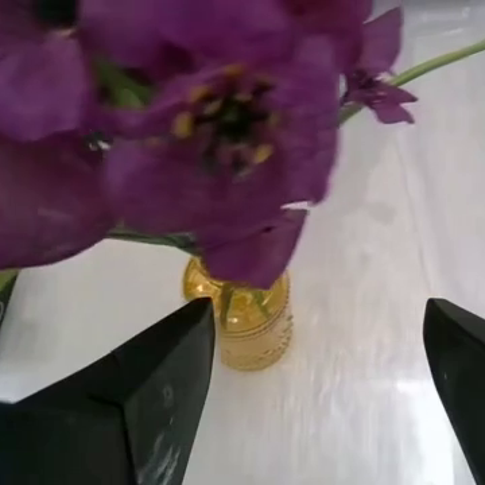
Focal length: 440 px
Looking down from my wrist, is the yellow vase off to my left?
Yes.
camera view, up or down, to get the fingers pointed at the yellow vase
Down.
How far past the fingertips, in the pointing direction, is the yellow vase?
124 mm.
